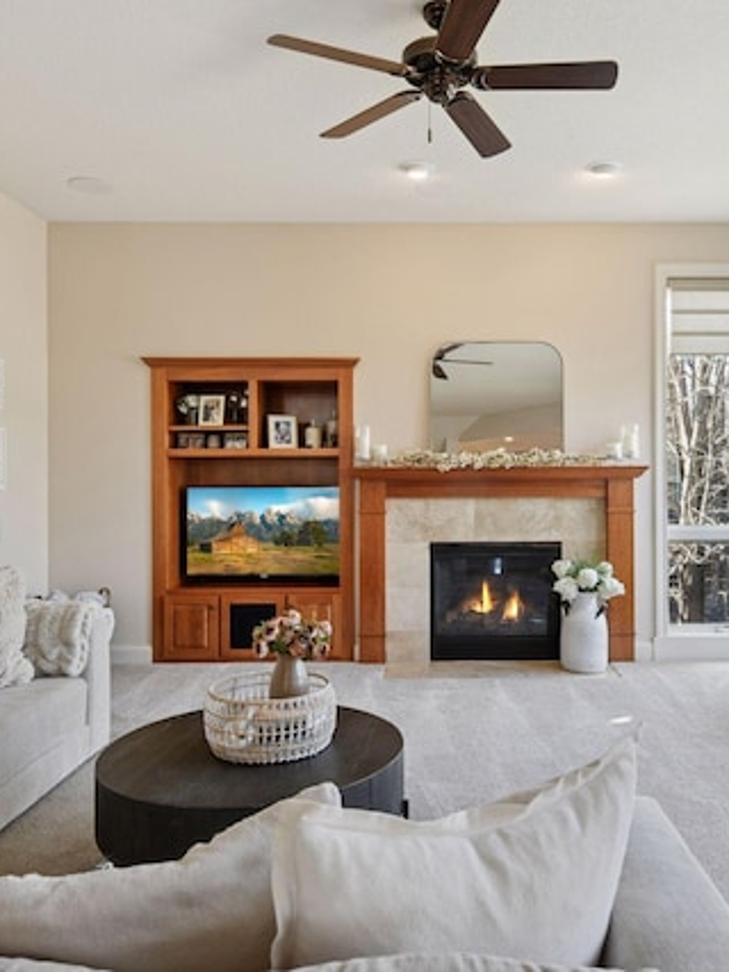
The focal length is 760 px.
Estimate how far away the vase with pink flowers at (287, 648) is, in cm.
251.2
